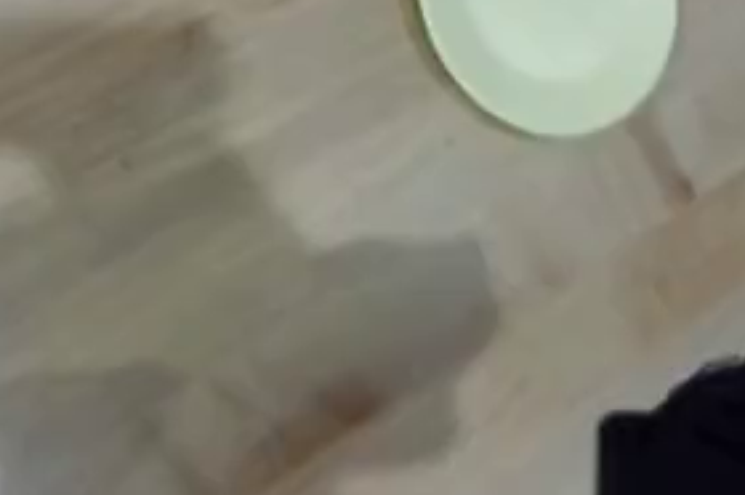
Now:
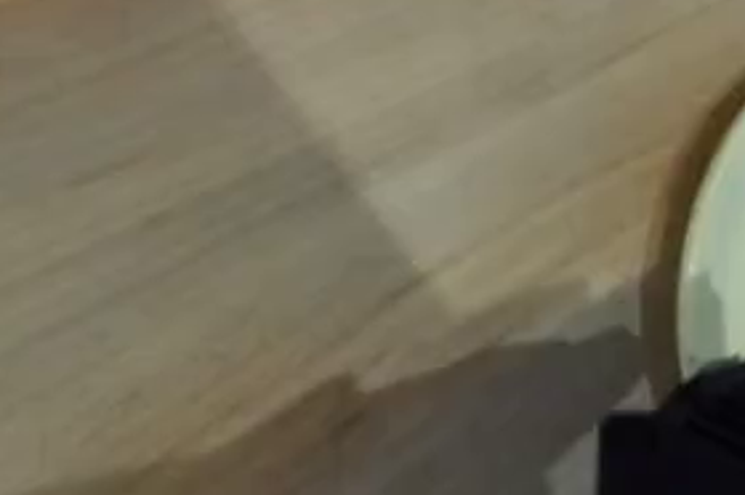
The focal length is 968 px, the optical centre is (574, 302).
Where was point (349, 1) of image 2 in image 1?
out of view
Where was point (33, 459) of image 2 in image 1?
[6, 14]
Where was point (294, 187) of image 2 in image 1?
out of view
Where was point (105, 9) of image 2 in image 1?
out of view
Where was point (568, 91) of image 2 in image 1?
out of view
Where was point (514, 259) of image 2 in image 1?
out of view
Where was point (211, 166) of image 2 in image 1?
out of view
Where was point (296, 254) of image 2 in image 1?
out of view
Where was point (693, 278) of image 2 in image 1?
out of view
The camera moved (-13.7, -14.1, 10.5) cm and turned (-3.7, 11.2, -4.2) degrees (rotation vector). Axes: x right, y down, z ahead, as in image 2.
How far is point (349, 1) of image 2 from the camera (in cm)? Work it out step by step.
Match in image 1: out of view, so can't triangulate
Estimated depth: about 16.2 cm
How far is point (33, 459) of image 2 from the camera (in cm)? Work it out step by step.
Match in image 1: (6, 14)
Lens distortion: small
With the camera's turn undone = (6, 14) rotated by (3.7, -11.2, 4.2) degrees = (-274, -162)
Shift in y = -162 - 459 = -621 px
Pixels from centre = -162 - 302 = -464 px
Depth = (focal length * move down - pixels from centre * move ahead) / shift = (968 * (-14.1) - (-464) * 10.5) / (-621) = (-13648.8 - (-4872)) / (-621) = -8776.8 / (-621) = 14.1 cm
